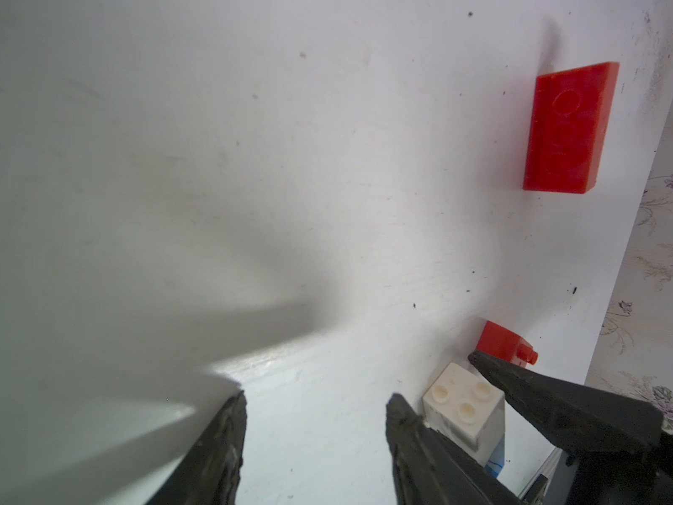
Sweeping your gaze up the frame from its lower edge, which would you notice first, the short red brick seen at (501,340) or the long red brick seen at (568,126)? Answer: The short red brick.
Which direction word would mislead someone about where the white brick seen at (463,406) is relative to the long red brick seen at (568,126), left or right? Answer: Right.
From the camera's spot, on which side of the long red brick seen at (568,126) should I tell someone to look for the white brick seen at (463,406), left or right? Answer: Left.
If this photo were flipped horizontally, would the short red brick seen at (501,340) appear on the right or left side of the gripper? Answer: Left.
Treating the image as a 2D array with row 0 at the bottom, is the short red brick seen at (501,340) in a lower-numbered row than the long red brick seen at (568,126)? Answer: Yes.
